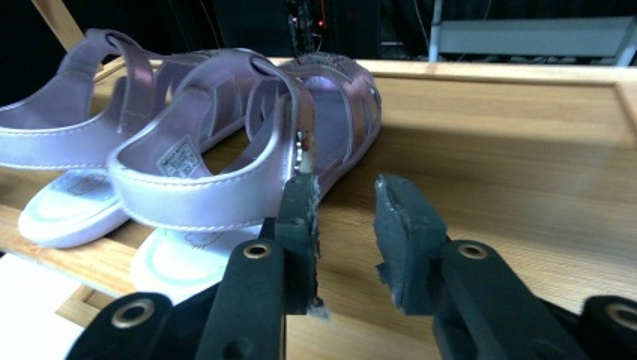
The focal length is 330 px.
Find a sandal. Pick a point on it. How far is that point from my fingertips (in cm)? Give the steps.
Where the fingertips would meet: pixel (343, 205), depth ~ 11.2 cm
Sandal: pixel (54, 138), depth ~ 12.7 cm
Ahead = object depth - fingertip depth = 12.7 - 11.2 = 1.5 cm
Right of the fingertips ~ -11.2 cm
Down from the fingertips ~ -2.5 cm
Distance = sqrt(ahead**2 + right**2 + down**2) = sqrt(1.5**2 + (-11.2)**2 + (-2.5)**2) = 11.6 cm
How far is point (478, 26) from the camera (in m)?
1.467
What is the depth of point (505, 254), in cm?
12.6
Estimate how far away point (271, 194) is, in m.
0.094
